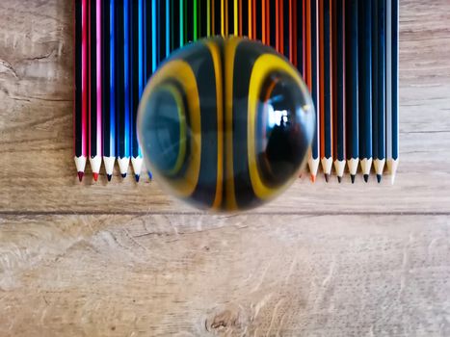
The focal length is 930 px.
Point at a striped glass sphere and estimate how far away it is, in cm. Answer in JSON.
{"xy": [226, 124], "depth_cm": 41.4}
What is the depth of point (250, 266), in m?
0.556
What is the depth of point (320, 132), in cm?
55.3
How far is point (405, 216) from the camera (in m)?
0.560
